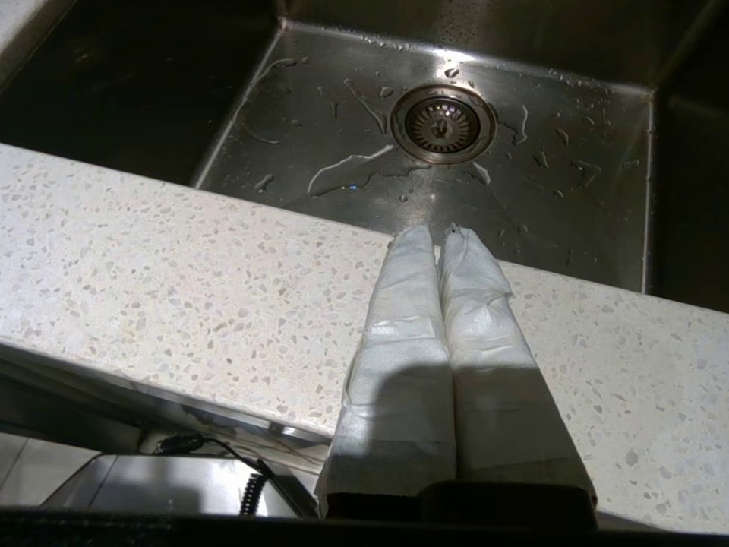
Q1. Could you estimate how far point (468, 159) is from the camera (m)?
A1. 0.525

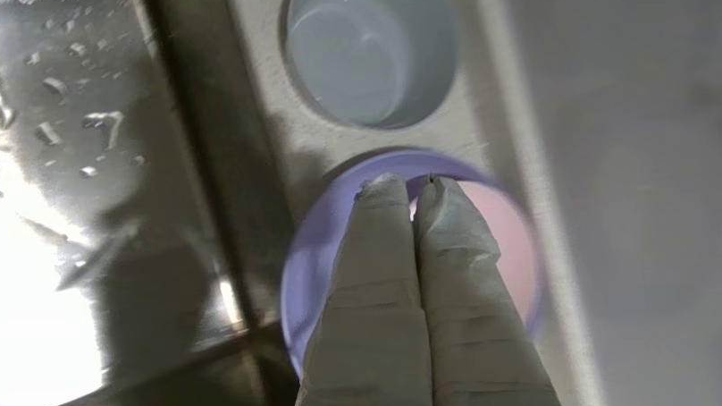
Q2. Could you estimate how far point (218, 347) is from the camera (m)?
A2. 0.552

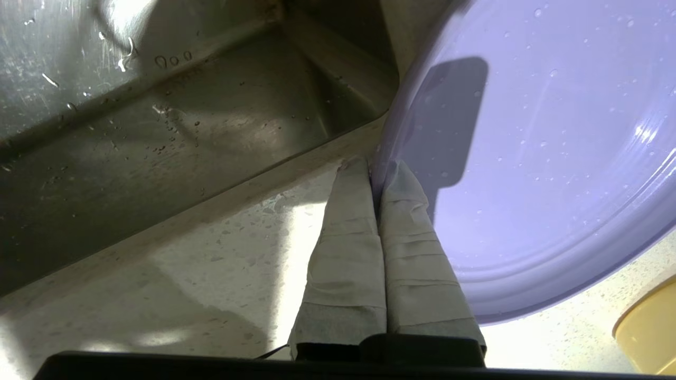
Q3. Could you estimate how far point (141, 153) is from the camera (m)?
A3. 0.300

